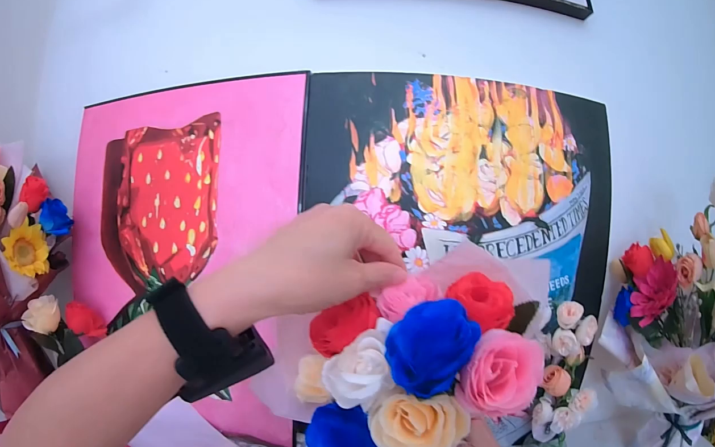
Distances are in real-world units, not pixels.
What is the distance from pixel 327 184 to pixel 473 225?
20.3 centimetres

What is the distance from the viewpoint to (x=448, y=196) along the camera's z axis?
17.65 inches

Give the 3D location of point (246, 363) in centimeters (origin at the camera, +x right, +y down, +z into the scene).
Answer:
(-6.8, 8.9, 20.0)

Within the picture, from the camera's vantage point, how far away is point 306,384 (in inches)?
9.28

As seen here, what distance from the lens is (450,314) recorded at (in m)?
0.20

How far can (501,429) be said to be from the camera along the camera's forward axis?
1.487ft

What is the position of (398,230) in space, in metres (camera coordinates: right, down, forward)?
(0.054, 0.009, 0.457)

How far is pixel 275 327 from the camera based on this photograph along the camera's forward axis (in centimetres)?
24.2

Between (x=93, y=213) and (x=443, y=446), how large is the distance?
1.981 ft

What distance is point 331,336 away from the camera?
0.22m

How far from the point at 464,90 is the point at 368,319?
1.170 ft

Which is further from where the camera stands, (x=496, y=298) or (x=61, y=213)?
(x=61, y=213)

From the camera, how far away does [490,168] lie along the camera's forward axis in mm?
440

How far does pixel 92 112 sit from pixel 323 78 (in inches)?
16.78

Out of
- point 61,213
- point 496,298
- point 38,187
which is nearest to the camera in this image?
point 496,298

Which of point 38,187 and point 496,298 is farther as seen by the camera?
point 38,187

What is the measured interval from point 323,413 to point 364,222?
5.06 inches

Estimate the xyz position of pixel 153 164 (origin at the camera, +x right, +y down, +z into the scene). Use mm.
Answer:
(-311, -95, 467)

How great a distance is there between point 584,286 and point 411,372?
1.333 feet

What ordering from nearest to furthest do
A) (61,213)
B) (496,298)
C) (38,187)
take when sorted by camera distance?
(496,298), (38,187), (61,213)

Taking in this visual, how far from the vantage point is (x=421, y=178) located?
0.45 meters

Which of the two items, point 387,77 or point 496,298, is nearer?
point 496,298

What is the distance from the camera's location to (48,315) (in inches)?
13.75
